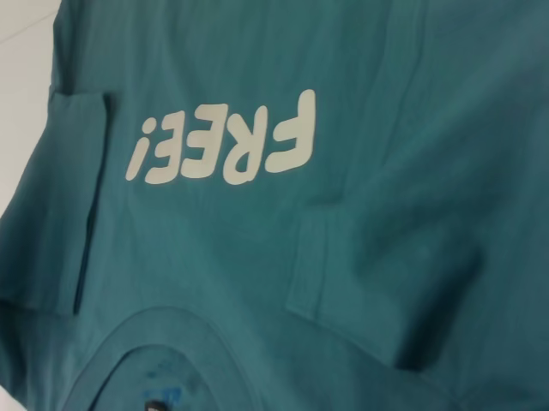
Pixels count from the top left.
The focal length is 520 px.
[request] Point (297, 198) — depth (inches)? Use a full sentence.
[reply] The camera sees point (297, 198) at a depth of 11.2 inches.
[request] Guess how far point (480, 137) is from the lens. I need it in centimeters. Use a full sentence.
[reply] Looking through the camera, point (480, 137) is about 22.1 centimeters away.
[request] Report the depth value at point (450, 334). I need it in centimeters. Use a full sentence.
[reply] The distance between the lens and point (450, 334) is 21.1 centimeters.
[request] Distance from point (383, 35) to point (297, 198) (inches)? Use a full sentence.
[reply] Point (297, 198) and point (383, 35) are 3.8 inches apart.
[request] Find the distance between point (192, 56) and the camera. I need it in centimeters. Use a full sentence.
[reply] Point (192, 56) appears at a camera distance of 38.7 centimeters.
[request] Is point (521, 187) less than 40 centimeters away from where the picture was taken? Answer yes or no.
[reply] yes
